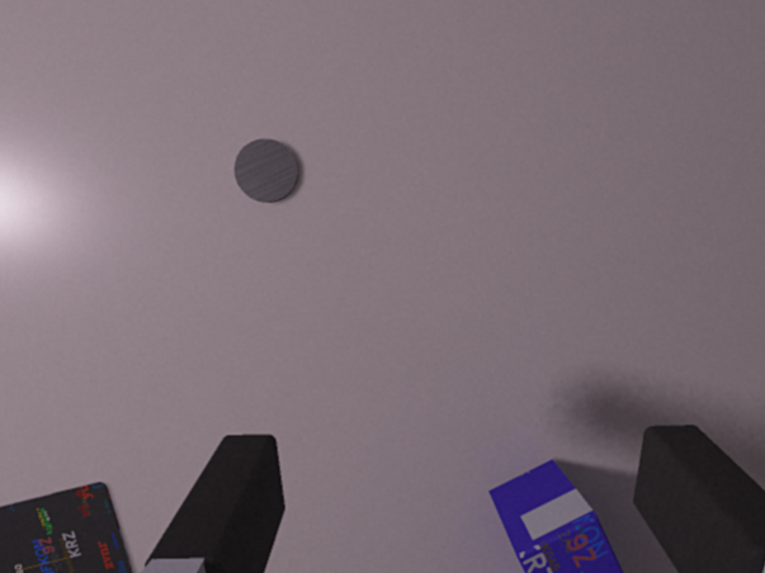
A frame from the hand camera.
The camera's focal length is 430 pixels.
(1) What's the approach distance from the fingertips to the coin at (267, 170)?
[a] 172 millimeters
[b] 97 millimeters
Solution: b
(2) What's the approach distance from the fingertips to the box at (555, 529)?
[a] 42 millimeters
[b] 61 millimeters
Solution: a
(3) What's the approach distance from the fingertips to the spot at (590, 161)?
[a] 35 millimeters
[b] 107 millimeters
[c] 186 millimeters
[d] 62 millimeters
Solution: b
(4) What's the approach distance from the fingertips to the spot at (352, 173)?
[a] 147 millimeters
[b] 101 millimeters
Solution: b
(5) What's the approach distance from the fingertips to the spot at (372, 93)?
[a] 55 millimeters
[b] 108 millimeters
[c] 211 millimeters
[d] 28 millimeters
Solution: b
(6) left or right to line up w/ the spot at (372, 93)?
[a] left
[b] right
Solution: a
